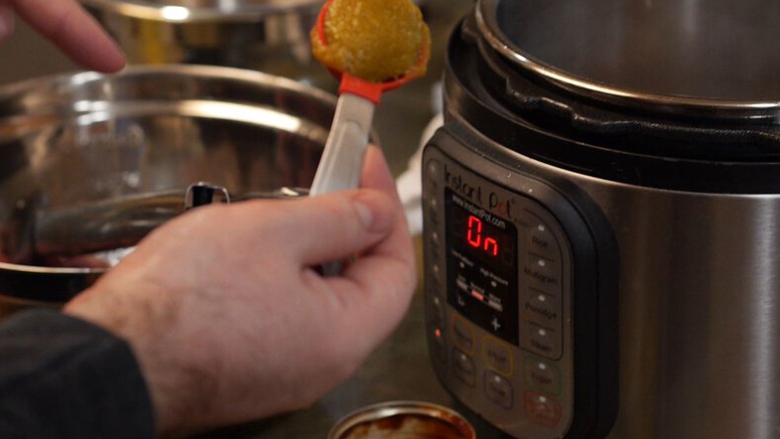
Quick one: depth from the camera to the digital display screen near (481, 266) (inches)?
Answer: 33.0
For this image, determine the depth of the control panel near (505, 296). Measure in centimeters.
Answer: 83.0
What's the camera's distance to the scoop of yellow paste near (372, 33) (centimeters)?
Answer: 85.9
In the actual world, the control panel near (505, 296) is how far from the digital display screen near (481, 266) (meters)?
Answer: 0.019
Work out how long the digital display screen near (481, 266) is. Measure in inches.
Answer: 2.7
